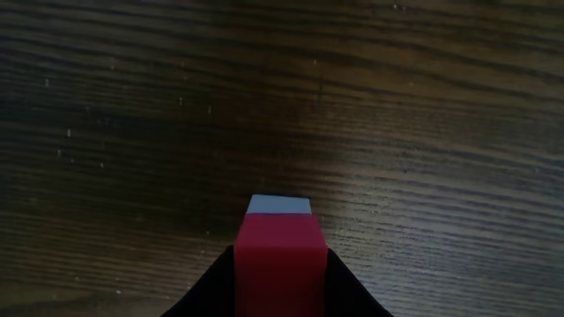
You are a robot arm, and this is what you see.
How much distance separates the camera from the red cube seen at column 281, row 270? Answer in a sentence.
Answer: From where the picture was taken, the red cube seen at column 281, row 270 is about 82 mm away.
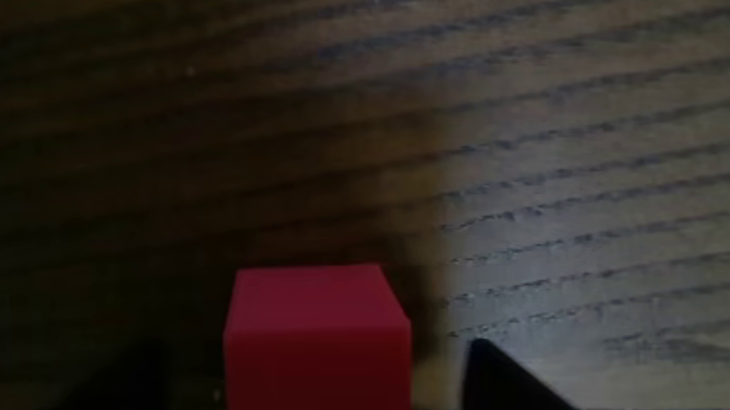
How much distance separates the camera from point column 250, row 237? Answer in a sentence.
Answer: From where the picture was taken, point column 250, row 237 is about 103 mm away.
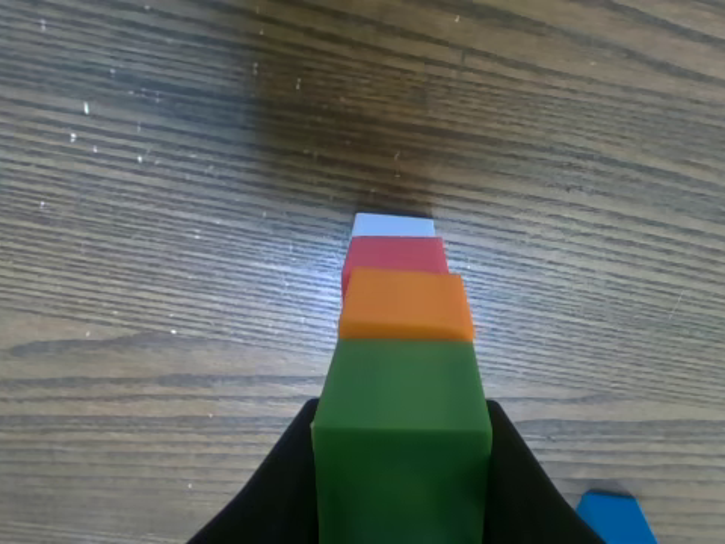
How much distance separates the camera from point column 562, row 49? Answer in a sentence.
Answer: From where the picture was taken, point column 562, row 49 is about 139 mm away.
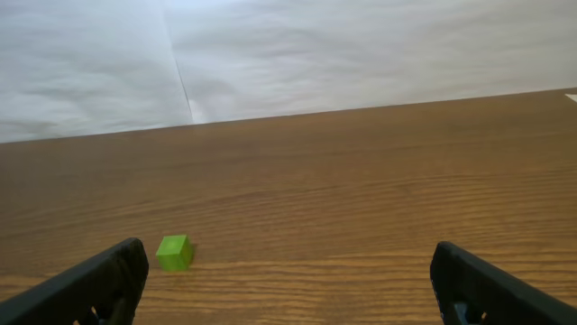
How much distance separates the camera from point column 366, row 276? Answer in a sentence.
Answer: From where the picture was taken, point column 366, row 276 is about 287 mm away.
